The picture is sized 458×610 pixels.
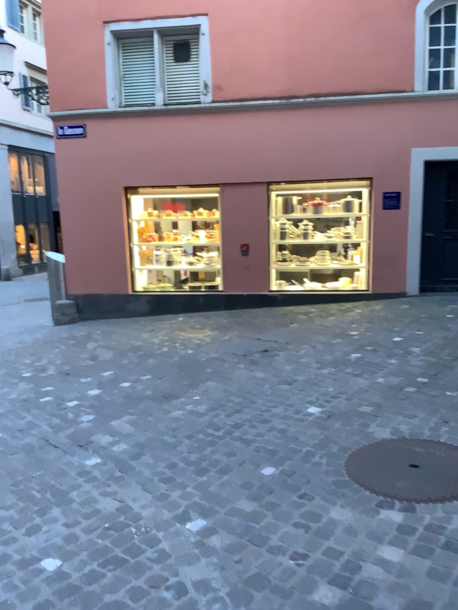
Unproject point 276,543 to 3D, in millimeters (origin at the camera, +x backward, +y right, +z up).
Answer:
(-2135, 203, -1023)

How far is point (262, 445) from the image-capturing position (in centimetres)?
311

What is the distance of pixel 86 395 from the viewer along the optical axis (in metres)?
4.44

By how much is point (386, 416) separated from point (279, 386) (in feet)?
3.48

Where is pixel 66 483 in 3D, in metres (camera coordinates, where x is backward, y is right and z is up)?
(-2.80, -0.88, -1.02)

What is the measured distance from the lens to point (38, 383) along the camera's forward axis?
4930 mm

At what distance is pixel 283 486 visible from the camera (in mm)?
2600

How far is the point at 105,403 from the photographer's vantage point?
4.20 metres

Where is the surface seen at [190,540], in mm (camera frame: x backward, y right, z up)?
(-2197, -160, -1043)

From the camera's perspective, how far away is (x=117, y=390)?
4520 mm

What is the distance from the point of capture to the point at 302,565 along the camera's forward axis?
199 cm

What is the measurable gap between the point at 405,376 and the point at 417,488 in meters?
1.81

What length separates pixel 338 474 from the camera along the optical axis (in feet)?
8.81

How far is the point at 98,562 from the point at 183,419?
1622 millimetres

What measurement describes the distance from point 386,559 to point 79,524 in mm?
1363

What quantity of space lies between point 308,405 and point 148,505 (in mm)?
1587

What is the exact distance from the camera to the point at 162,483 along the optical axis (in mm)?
2721
